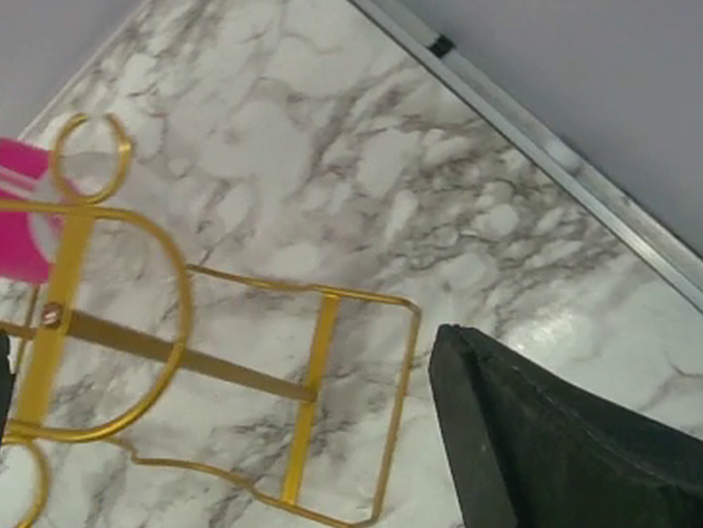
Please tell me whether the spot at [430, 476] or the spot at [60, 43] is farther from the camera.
spot at [60, 43]

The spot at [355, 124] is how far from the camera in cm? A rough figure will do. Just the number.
59

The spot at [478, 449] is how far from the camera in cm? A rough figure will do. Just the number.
13

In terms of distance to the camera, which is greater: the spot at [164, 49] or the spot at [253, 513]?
spot at [164, 49]

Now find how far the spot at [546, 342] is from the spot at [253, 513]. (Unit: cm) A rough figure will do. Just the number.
24

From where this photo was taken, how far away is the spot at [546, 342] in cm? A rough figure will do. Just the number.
53

